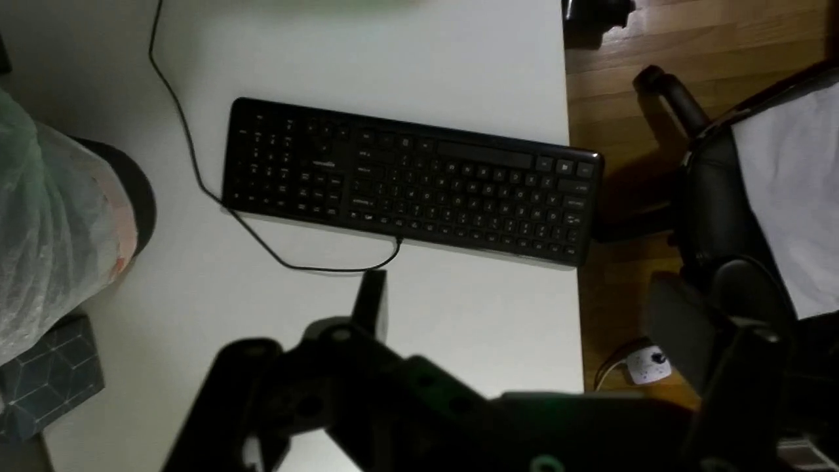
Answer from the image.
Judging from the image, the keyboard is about 45 cm long.
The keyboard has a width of 14 cm.
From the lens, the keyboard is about 57 cm away.
